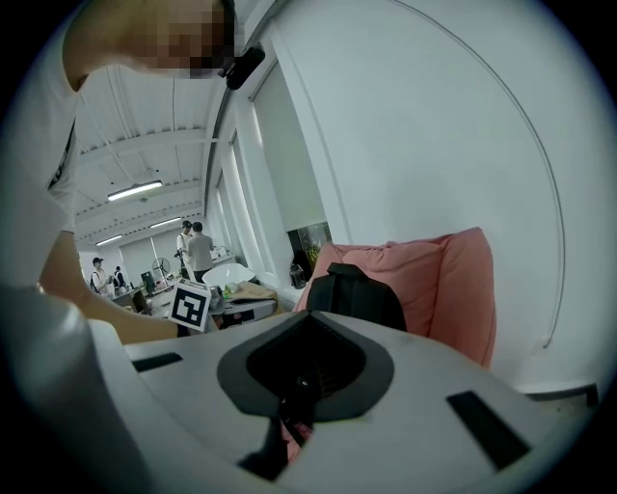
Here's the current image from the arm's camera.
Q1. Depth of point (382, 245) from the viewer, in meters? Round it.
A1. Around 0.54 meters.

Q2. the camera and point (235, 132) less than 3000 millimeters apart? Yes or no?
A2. yes

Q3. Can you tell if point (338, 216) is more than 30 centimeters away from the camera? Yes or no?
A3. yes

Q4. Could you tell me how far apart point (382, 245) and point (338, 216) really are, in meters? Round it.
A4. Best guess: 0.23 meters.

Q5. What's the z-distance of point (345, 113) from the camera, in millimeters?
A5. Depth: 470 millimeters.

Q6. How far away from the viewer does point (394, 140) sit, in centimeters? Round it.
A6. The camera is 39 centimeters from point (394, 140).

